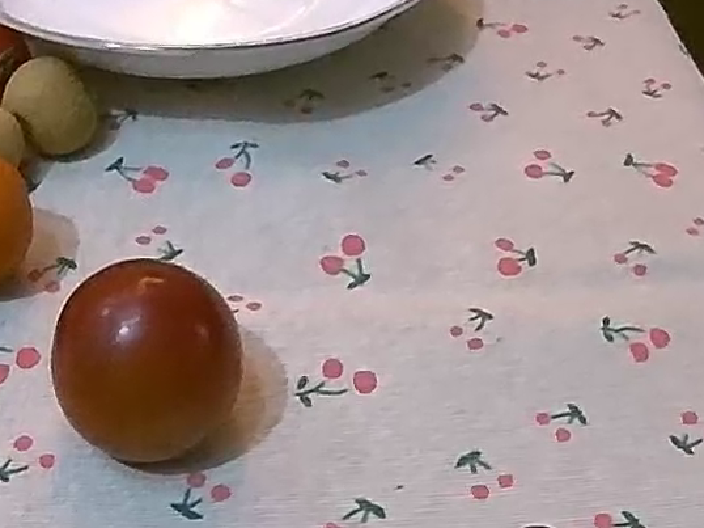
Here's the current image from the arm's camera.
Which way, left or right, should the dark red apple be pushed, as seen from the camera, to bring it to the middle of the picture? Answer: right
Is the horizontal gap from the dark red apple to the right edge bigger than half the image width? Answer: yes
